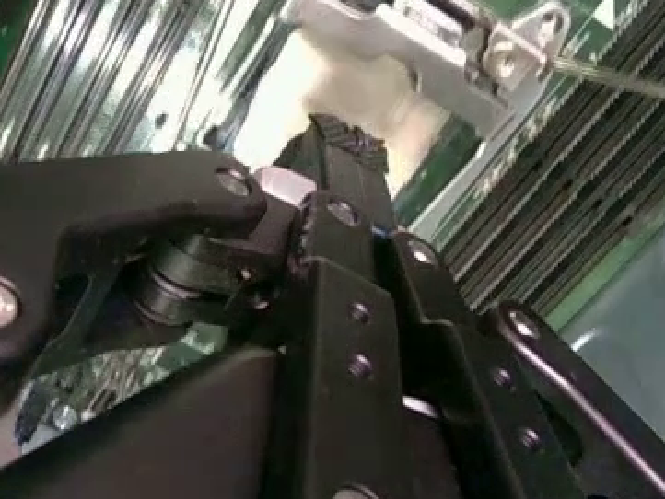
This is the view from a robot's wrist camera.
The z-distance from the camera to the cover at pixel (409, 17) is 15.8 cm.
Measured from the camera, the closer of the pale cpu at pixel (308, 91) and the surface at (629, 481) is the surface at (629, 481).
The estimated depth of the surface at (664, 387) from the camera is 18.2 cm.
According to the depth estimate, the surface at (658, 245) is 20.3 cm from the camera.
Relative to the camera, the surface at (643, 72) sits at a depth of 17.7 cm.
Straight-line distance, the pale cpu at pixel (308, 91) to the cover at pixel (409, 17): 2.9 cm.
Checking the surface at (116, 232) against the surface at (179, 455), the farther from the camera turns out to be the surface at (116, 232).
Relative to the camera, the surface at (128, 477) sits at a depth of 6.3 cm.
